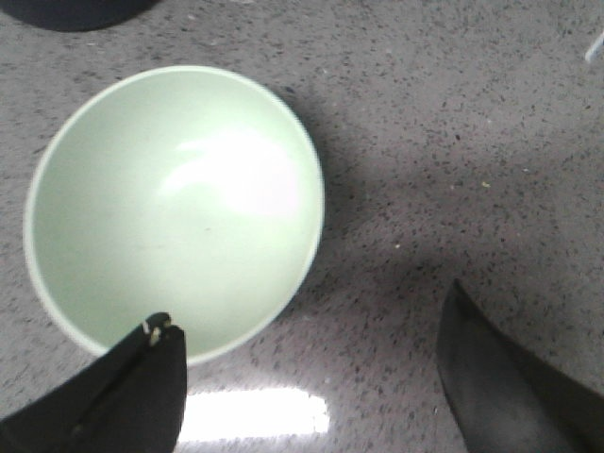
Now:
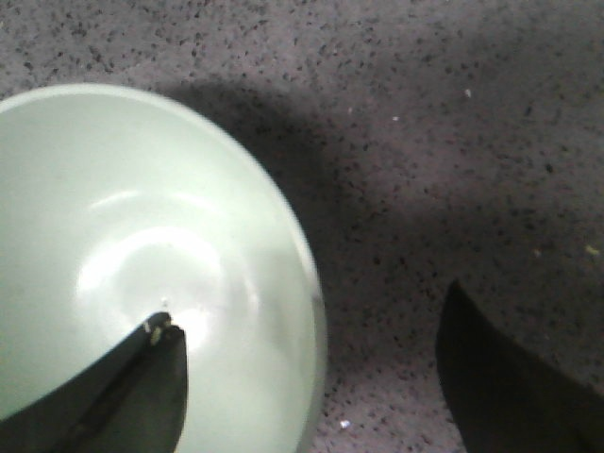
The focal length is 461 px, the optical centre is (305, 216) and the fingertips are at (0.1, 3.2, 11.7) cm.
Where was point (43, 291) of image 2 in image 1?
[123, 217]
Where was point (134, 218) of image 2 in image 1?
[194, 161]
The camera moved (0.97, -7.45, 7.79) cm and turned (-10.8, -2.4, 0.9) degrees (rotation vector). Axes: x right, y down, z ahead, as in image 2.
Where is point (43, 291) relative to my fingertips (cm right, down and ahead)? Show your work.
Match in image 1: (123, 217)
Lens distortion: small
Corrected for the turn = (123, 217) rotated by (10.8, 2.4, -0.9) degrees = (142, 133)
Disparity in y = 133 - 291 = -158 px
Pixels from centre = 133 - 216 = -83 px
Depth = (focal length × move down - pixels from centre × move ahead) / disparity = (461 × (-7.45) - (-83) × 7.79) / (-158) = (-3434.45 - (-646.57)) / (-158) = -2787.88 / (-158) = 17.6 cm
Right of the camera = (x - centre x) × depth / focal length = (43 - 305) × 17.6 / 461 = -10.0 cm
Down from the camera = (y - centre y) × depth / focal length = (291 - 216) × 17.6 / 461 = 2.9 cm
From the fingertips = (right, down, depth) - fingertips = (-10.0, 2.9, 17.6) - (0.1, 3.2, 11.7) = (-10.1, -0.3, 5.9) cm
Between the fingers? no
